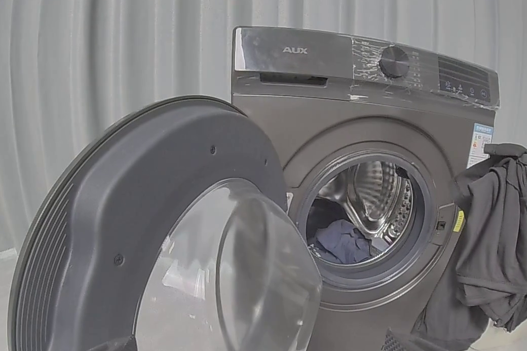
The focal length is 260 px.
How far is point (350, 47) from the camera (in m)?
0.42
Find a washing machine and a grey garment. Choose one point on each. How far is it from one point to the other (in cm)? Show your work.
Washing machine: at (372, 125), depth: about 47.5 cm
Grey garment: at (341, 238), depth: about 71.8 cm
Gap in the image plane: about 25.1 cm
Depth gap = 71.8 - 47.5 = 24.3 cm
Distance = sqrt(gap in the image plane^2 + depth gap^2) = sqrt(25.1^2 + 24.3^2) = 34.9 cm
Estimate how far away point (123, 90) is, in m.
0.90
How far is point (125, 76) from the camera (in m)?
0.88
